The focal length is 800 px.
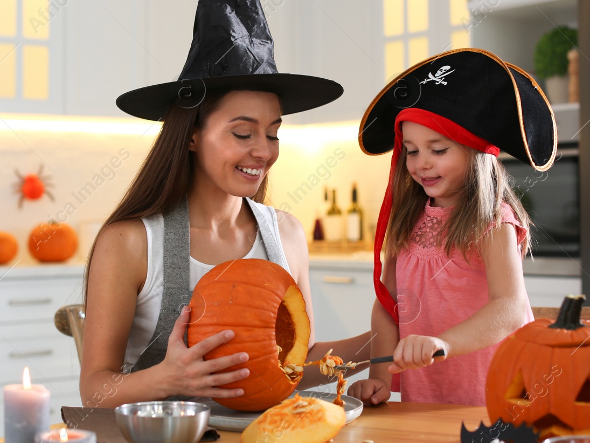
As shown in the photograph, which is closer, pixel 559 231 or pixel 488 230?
pixel 488 230

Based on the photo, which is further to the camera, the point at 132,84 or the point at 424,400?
the point at 132,84

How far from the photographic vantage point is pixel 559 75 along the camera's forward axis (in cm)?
308

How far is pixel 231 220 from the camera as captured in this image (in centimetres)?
172

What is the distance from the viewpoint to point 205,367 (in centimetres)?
117

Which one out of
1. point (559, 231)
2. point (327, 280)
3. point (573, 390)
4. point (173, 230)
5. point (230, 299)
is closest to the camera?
point (573, 390)

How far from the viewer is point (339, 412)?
1132 millimetres

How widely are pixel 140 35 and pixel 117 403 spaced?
2.77 metres

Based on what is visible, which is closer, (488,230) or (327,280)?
(488,230)

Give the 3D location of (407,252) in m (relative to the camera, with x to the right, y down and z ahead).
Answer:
(0.26, 0.07, 1.83)

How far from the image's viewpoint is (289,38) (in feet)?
13.6

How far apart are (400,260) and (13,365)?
2.07m

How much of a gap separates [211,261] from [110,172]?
102 inches

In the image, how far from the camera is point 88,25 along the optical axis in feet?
11.9

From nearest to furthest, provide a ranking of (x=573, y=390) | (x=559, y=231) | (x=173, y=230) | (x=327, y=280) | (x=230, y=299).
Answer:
1. (x=573, y=390)
2. (x=230, y=299)
3. (x=173, y=230)
4. (x=559, y=231)
5. (x=327, y=280)

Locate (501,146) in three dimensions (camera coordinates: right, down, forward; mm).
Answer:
(423, -153, 1629)

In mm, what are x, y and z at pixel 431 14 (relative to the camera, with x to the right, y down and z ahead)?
(613, -925, 3551)

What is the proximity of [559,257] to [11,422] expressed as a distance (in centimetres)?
238

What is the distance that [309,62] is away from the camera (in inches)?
162

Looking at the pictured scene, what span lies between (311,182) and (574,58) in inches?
71.1

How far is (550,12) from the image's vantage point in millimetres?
3302

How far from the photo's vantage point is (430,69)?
1647 millimetres

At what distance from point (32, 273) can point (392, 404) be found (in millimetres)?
2274
